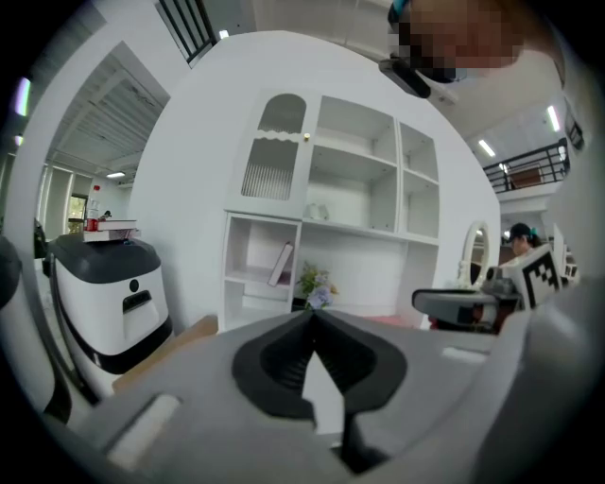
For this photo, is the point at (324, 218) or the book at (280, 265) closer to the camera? book at (280, 265)
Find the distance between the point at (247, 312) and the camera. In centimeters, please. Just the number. 69.1
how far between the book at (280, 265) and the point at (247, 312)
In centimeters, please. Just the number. 43.5
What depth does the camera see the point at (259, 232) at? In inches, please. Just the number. 29.0
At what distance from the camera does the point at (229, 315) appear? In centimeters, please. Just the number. 55.8
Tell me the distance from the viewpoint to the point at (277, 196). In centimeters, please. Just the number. 50.3
